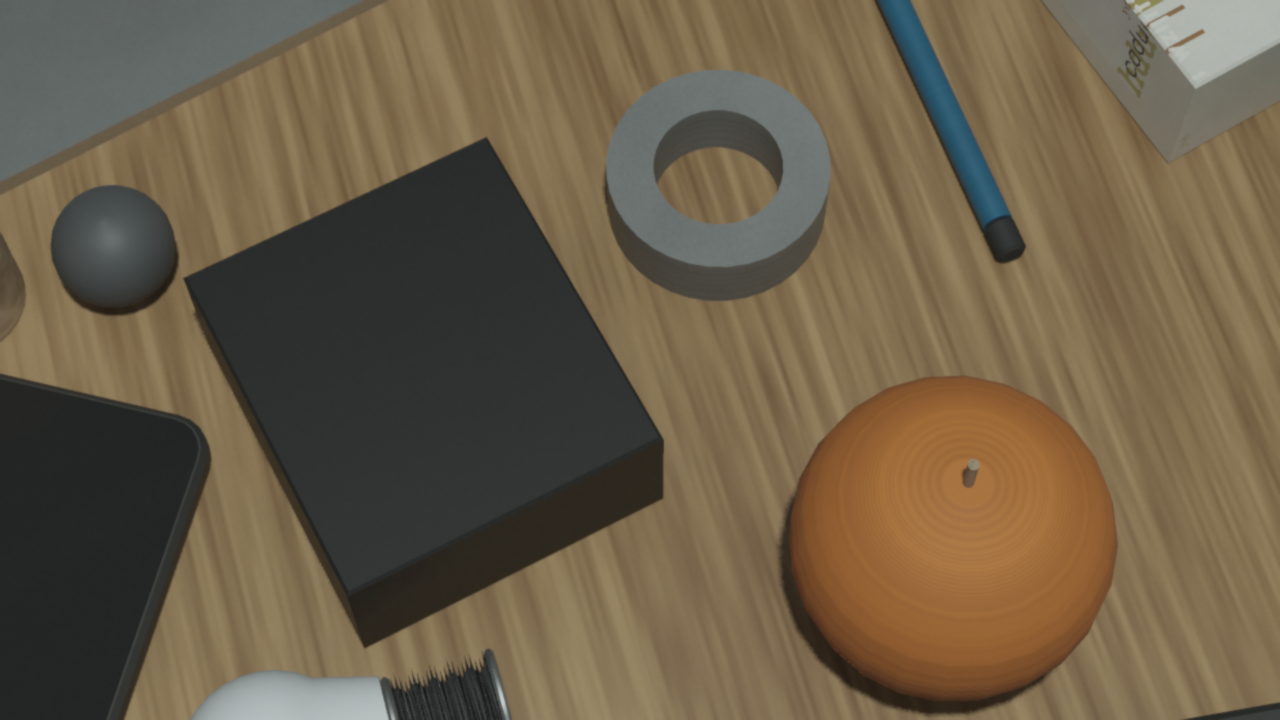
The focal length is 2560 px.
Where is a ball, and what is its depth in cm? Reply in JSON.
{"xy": [113, 246], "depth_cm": 61.3}
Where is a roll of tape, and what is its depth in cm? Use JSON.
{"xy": [717, 123], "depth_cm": 64.3}
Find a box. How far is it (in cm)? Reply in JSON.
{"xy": [428, 389], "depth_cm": 58.6}
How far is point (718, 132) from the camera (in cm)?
64.8
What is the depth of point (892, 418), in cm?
55.7
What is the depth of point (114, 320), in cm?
63.6
